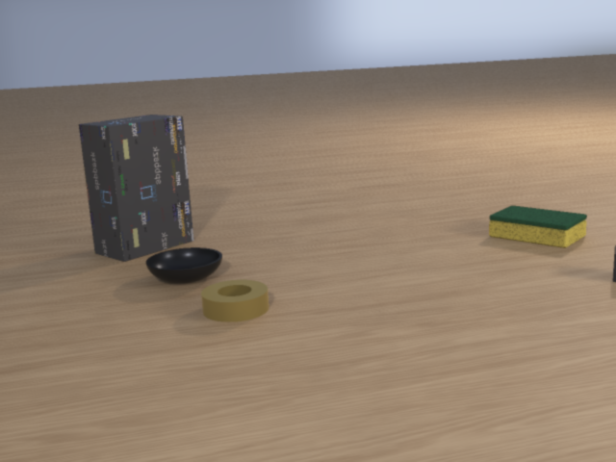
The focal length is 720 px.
The distance from the camera to the sponge at pixel <538, 225> is 836 mm.
The z-distance from the camera to the box at pixel <137, 185> is 847 mm.
Between pixel <136, 182> and pixel <251, 299>, the one more in the foreground is pixel <251, 299>.
Between pixel <179, 227> and pixel <162, 413>, the more distant from the lens is pixel <179, 227>.
The bowl at pixel <184, 261> appears at a camera distance of 808 mm.
A string stretched from the sponge at pixel <538, 225> to the bowl at pixel <184, 261> would measure 407 mm.
The estimated distance from the box at pixel <137, 185> to pixel <251, 299> is 270 mm.
